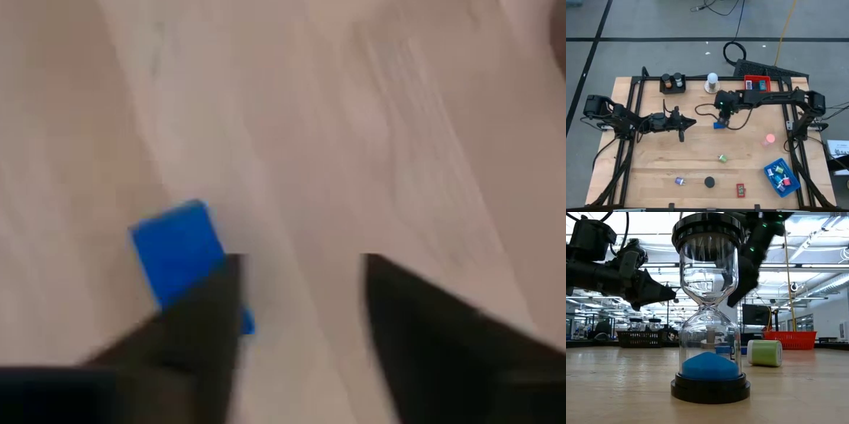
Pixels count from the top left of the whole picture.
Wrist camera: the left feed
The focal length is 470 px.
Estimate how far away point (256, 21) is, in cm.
22.4
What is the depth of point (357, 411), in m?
0.205
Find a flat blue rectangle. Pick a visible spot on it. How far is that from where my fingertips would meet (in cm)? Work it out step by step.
Where the fingertips would meet: at (302, 271), depth ≈ 10.9 cm
Flat blue rectangle: at (187, 256), depth ≈ 19.0 cm
Forward = object depth − fingertip depth = 19.0 − 10.9 = 8.1 cm
Right of the fingertips ≈ -3.9 cm
Down from the fingertips ≈ 0.8 cm
Distance = √(forward² + right² + down²) = √(8.1² + (-3.9)² + 0.8²) = 9.0 cm
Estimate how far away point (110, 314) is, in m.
0.207
